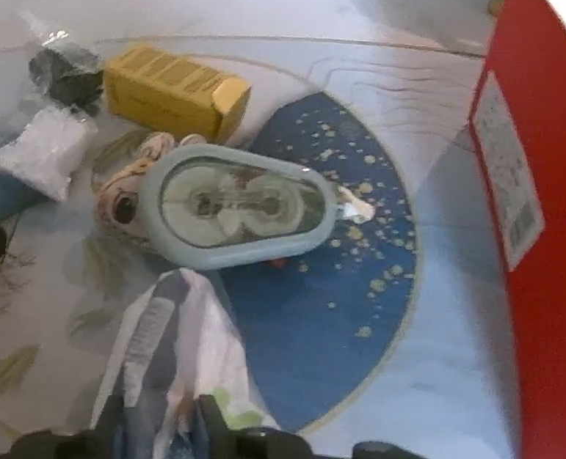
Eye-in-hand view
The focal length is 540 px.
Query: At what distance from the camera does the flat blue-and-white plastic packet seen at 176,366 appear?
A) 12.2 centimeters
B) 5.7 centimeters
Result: A) 12.2 centimeters
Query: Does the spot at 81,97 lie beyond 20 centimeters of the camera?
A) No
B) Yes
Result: B) Yes
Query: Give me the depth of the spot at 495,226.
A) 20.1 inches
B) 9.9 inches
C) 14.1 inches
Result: B) 9.9 inches
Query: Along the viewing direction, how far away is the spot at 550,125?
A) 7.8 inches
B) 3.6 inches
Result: A) 7.8 inches
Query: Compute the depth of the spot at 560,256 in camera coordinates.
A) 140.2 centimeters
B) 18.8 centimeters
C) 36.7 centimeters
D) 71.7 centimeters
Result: B) 18.8 centimeters
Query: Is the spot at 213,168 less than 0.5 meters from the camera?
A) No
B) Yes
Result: B) Yes
